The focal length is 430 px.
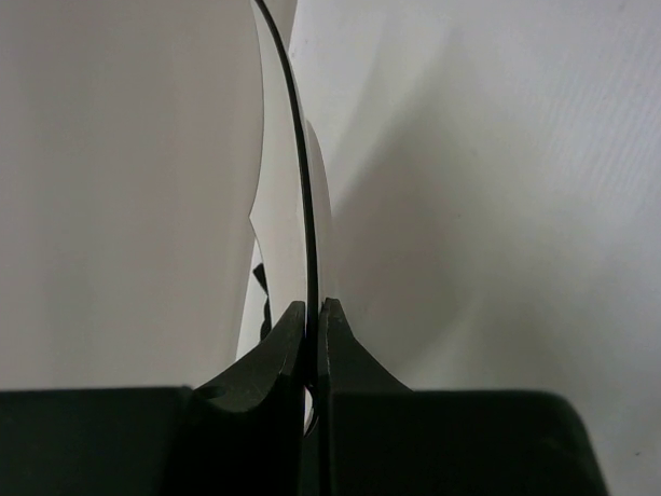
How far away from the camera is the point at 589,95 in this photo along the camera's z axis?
0.185m

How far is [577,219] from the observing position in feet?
0.609

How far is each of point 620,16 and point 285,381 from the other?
201 millimetres

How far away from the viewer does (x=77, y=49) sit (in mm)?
473

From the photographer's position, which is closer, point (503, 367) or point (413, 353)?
point (503, 367)

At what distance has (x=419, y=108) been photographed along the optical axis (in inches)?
11.63

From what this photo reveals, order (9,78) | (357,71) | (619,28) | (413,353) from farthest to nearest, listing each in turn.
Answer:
(9,78), (357,71), (413,353), (619,28)

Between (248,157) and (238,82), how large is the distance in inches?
4.04

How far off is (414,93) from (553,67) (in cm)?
11.4

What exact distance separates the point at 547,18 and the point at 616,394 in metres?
0.175

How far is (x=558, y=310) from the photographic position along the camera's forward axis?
19.1 cm

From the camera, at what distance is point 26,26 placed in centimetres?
44.7

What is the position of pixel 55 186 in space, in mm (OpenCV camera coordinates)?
(-340, -77, 524)

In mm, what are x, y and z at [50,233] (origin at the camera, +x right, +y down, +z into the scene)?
(-362, -19, 546)

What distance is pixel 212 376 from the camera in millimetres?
768

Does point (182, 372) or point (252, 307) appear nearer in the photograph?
point (252, 307)

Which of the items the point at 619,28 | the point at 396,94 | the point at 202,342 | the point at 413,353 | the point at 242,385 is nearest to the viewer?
the point at 242,385

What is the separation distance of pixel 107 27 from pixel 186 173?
0.187 meters

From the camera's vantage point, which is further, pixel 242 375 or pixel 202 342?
pixel 202 342

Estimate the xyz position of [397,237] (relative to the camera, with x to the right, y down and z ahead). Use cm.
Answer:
(4.8, -0.7, 30.8)

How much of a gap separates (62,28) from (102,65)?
4.9 cm

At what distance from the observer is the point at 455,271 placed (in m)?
0.251

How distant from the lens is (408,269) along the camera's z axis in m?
0.294
